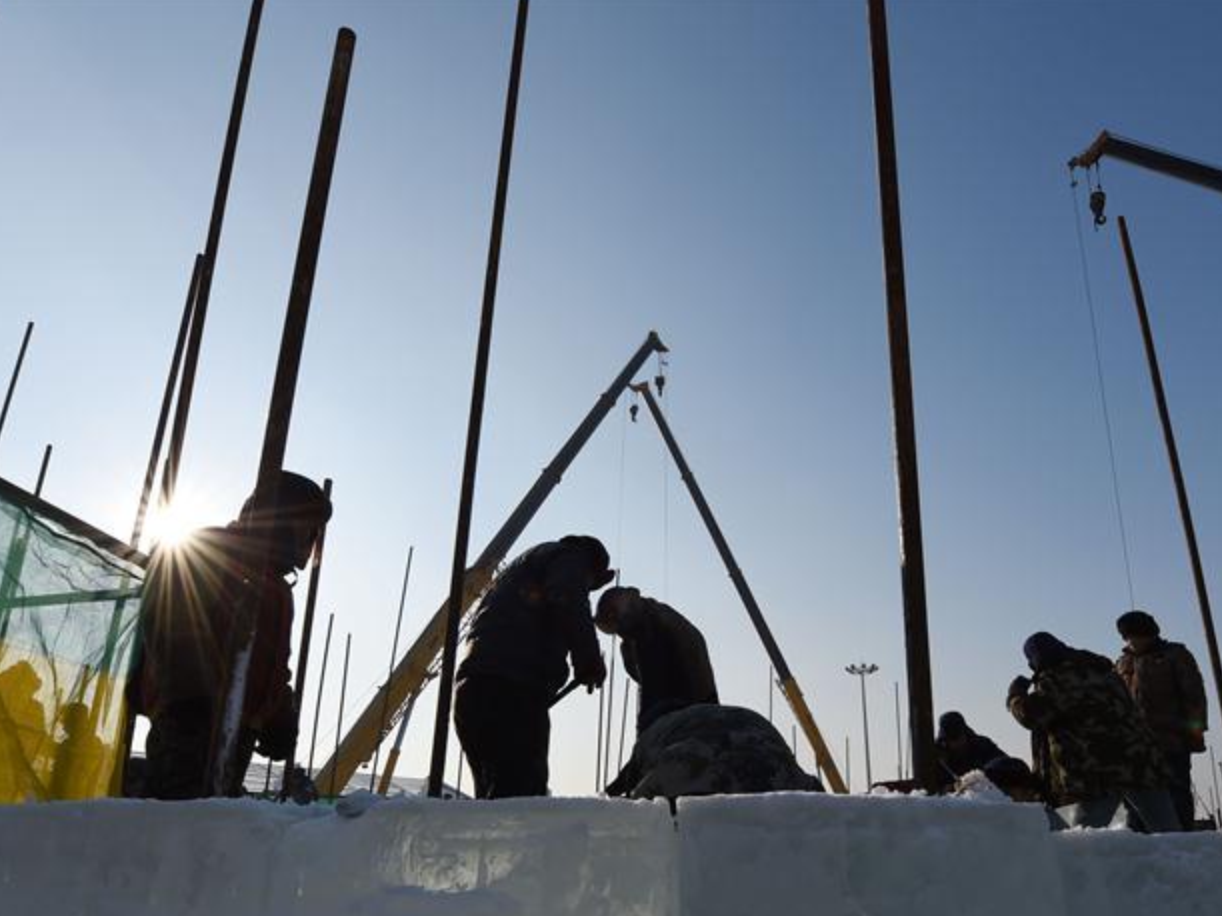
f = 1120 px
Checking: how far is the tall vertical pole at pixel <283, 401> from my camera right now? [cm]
It's 421.0 centimetres away.

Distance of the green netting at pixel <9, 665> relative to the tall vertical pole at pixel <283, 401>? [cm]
Estimated: 190.0 centimetres.

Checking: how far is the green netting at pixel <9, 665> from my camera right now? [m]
It's roughly 4.916 metres from the lens.

